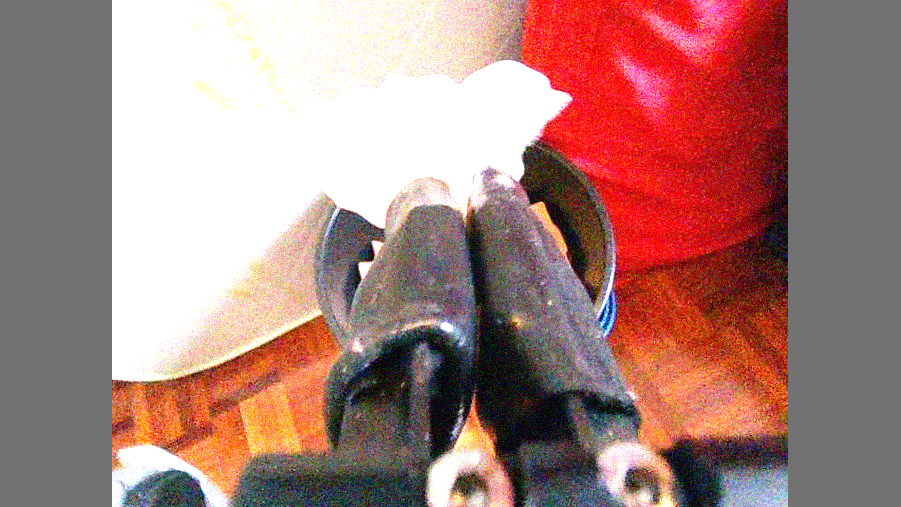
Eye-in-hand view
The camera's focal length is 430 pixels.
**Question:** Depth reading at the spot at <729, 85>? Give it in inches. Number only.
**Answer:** 14.9

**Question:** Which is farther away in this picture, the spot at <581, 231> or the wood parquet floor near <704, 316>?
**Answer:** wood parquet floor near <704, 316>

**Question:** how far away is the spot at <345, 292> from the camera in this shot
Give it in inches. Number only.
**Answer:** 17.8

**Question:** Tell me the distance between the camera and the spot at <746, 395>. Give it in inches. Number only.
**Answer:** 22.3

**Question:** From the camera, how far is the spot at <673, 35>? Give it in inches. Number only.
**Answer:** 13.1

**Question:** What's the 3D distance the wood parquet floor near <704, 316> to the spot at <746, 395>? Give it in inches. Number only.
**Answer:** 4.5

